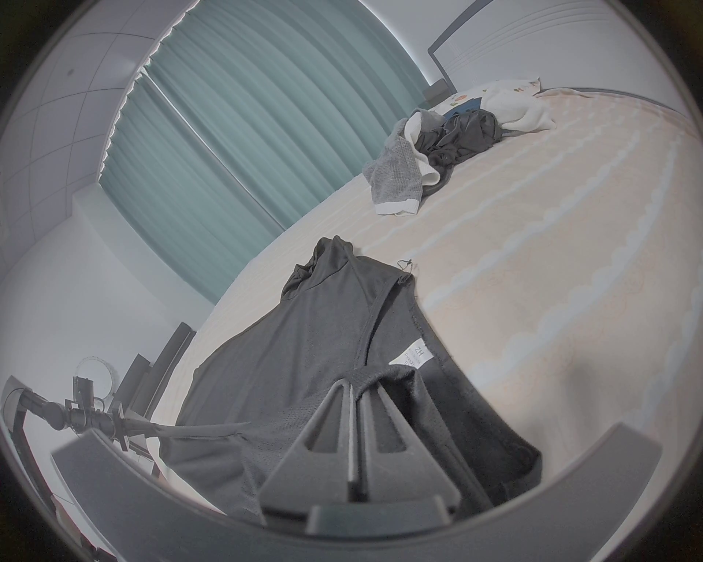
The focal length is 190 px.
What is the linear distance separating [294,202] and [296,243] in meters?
1.023

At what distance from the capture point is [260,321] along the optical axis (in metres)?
0.355

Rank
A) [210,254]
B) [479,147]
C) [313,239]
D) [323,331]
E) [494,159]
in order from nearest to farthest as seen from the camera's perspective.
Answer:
1. [323,331]
2. [494,159]
3. [479,147]
4. [313,239]
5. [210,254]

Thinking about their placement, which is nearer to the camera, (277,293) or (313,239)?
(277,293)

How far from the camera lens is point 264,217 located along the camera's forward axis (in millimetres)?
1579

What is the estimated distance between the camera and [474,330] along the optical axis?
114mm

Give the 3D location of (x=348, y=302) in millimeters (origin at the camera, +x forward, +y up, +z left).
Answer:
(223, -25, 3)

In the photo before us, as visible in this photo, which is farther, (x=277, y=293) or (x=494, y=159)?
(x=277, y=293)

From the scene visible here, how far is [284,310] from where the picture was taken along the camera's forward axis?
0.318 m

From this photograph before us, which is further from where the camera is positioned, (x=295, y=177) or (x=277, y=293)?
(x=295, y=177)

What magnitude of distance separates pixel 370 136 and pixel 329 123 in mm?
329

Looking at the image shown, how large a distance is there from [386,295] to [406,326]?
3.9cm

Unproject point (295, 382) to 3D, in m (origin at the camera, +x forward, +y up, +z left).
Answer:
(0.181, -0.107, 0.058)

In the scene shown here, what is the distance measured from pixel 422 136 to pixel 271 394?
0.472 meters

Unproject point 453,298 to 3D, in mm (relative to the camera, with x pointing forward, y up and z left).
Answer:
(142, -15, -84)

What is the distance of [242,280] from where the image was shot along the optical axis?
98.2 centimetres

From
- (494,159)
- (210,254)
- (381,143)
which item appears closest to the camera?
(494,159)

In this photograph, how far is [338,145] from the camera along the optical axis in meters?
1.289

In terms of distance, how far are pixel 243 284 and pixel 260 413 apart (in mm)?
815

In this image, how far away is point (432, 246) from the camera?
204 mm

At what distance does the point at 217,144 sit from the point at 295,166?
2.360ft

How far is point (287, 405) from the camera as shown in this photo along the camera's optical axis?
0.161 metres

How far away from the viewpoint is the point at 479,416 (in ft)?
0.249
